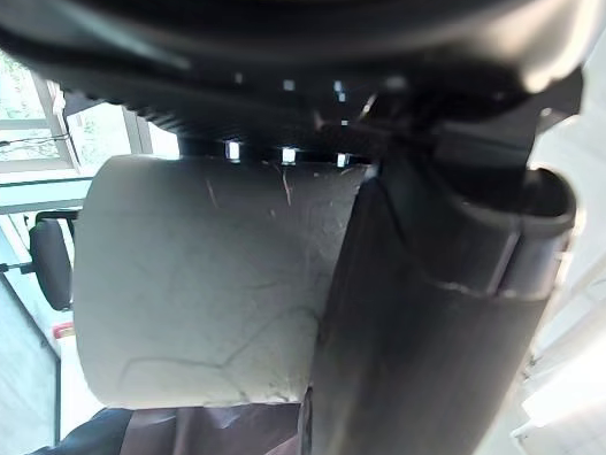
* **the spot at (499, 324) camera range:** 2.5 in
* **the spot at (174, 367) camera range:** 3.6 in
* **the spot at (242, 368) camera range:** 3.6 in
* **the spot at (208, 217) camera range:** 3.7 in
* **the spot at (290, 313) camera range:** 3.5 in
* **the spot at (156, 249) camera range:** 3.6 in
